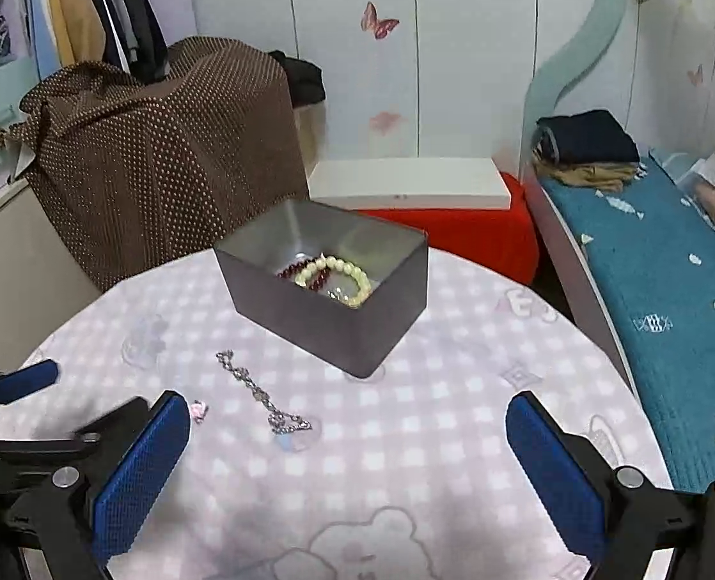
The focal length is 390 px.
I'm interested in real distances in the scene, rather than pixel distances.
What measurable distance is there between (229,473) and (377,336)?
13.2 cm

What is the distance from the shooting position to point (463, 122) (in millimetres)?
1239

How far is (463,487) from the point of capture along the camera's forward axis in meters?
0.20

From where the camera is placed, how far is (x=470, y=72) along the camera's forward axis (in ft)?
3.68

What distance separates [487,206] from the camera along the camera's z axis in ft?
3.62

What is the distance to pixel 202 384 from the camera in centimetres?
27.7

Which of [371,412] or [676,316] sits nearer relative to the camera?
[371,412]

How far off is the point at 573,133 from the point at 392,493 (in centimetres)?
116.0

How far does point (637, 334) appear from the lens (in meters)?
0.60

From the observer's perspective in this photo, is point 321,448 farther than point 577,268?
No

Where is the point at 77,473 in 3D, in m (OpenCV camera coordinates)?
(-0.059, 0.040, 0.062)

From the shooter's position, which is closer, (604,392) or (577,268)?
(604,392)

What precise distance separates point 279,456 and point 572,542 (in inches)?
7.77

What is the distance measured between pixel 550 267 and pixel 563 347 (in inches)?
46.73

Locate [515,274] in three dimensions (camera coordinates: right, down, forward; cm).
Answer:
(51.2, -5.0, 120.7)

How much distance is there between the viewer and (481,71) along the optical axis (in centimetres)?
111.1

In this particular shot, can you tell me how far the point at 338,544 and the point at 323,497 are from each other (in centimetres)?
3.1

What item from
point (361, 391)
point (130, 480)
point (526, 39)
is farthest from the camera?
point (526, 39)

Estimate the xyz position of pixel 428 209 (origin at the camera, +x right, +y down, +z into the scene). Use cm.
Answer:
(20.6, -23.3, 112.4)

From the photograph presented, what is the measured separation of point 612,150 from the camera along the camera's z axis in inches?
37.25

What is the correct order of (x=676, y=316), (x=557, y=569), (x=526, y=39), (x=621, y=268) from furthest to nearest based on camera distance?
(x=526, y=39) > (x=621, y=268) > (x=676, y=316) > (x=557, y=569)

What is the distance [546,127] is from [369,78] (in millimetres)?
594

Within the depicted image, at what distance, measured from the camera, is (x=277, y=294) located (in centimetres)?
26.9
